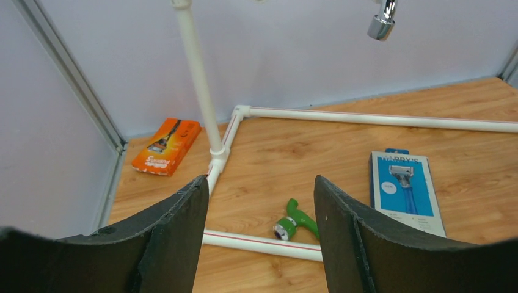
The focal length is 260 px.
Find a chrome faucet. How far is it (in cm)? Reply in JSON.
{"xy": [382, 24], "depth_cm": 27.9}
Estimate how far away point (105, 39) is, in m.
0.575
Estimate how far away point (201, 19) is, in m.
0.581
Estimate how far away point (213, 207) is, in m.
0.550
